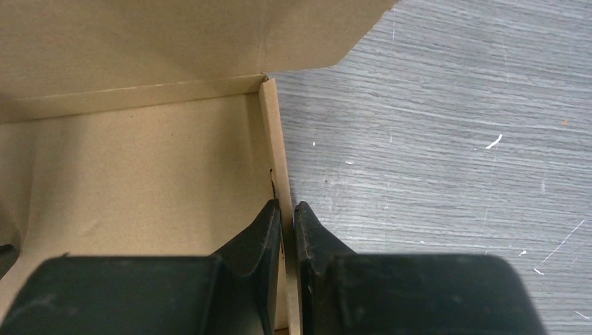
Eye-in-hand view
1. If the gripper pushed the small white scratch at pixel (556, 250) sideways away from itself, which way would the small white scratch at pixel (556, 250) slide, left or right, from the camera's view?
Right
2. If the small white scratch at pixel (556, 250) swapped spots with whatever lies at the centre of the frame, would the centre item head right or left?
Right
